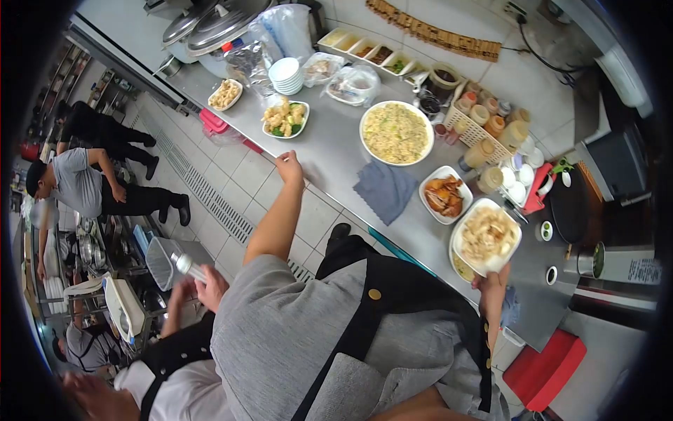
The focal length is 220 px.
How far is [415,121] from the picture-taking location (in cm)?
63.7

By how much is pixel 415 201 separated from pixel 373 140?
0.737ft

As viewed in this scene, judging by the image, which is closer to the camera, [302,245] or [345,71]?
[345,71]

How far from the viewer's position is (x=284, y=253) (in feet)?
1.45

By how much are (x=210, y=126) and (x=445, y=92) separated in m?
1.25

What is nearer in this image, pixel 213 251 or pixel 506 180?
pixel 506 180

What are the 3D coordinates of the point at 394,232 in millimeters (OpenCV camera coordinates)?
(161, 67, 640)

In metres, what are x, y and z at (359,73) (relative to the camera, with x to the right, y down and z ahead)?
(0.064, -0.470, 0.632)

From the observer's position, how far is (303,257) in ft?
4.76

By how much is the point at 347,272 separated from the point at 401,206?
1.356 ft

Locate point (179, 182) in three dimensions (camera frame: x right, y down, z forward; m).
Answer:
(-1.582, -0.276, 1.666)

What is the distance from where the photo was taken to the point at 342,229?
138.2 cm

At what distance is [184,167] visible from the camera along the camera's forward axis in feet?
5.58

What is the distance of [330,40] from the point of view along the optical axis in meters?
0.70

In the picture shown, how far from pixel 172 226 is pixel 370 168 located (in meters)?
2.02

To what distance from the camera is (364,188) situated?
645mm

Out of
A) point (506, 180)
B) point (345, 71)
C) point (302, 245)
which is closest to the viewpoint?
point (506, 180)

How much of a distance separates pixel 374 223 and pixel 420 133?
31.6 centimetres

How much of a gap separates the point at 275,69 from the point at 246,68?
106 mm

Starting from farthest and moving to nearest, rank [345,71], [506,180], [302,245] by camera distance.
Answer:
[302,245] → [345,71] → [506,180]

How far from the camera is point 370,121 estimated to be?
646mm

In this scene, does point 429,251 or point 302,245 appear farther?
point 302,245

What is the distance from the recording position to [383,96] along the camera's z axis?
72.6 cm
